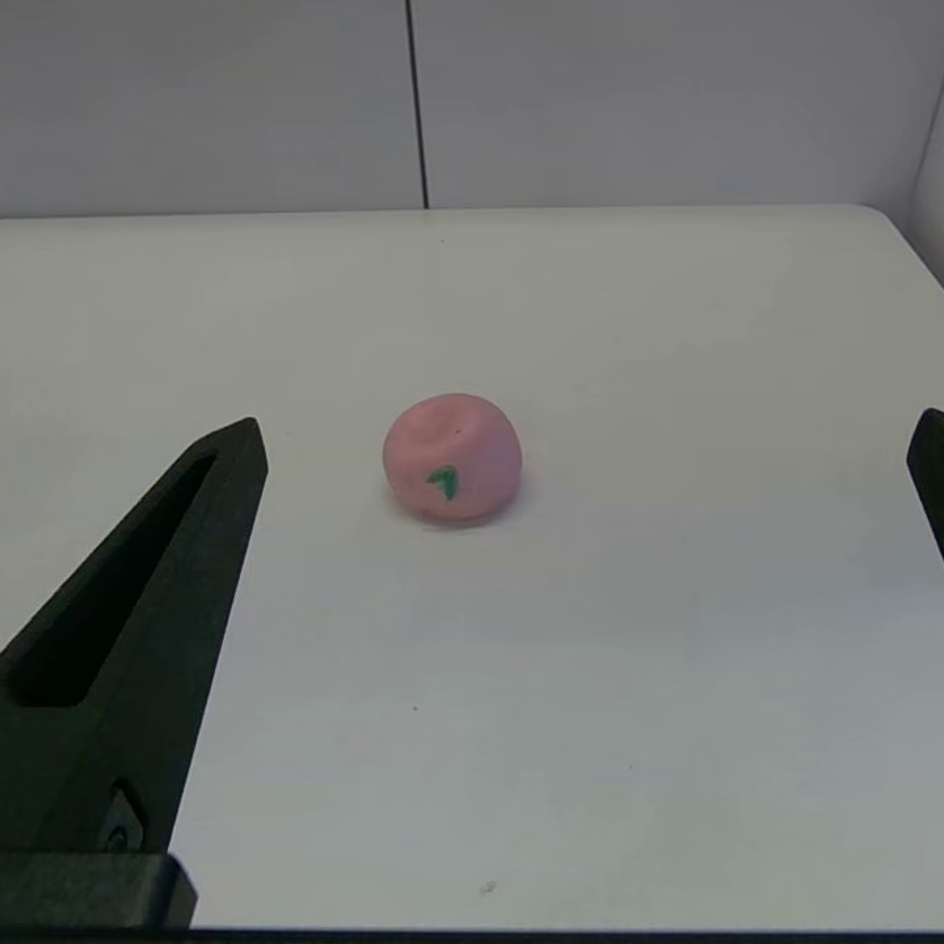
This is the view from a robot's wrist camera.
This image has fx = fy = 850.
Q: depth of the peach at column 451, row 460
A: It's 350 millimeters away.
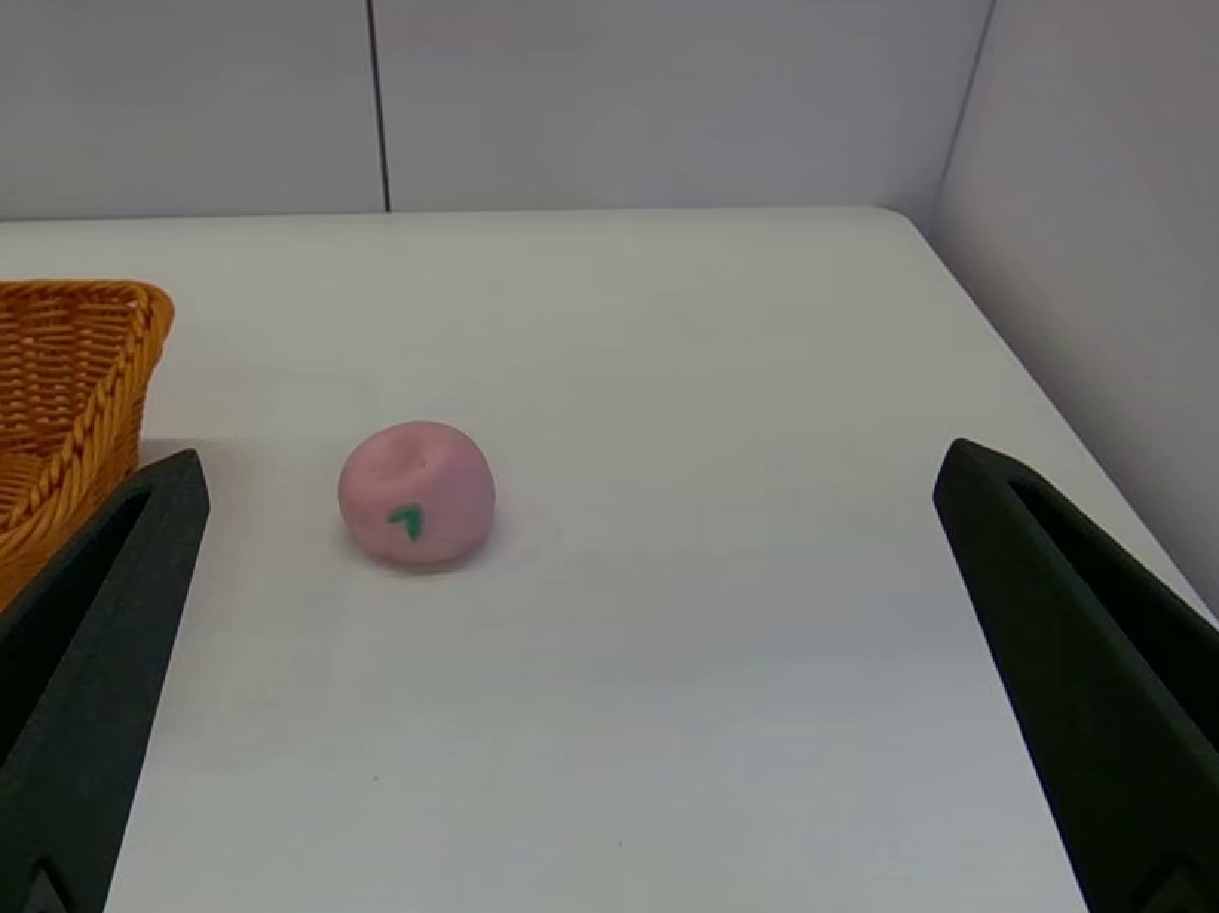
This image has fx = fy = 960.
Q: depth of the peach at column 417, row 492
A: It's 350 millimeters away.
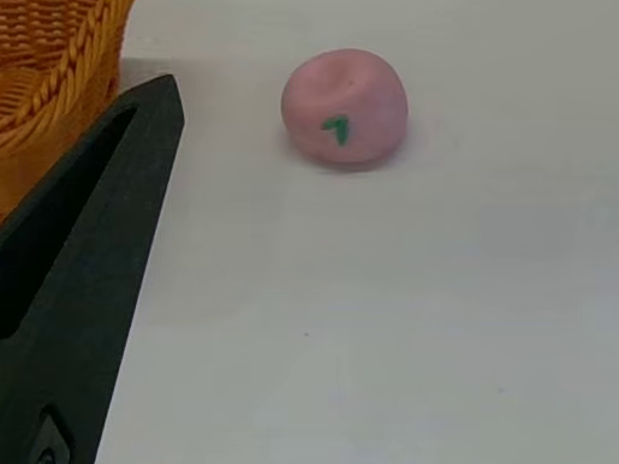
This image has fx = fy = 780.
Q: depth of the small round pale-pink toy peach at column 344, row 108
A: It's 351 millimeters away.
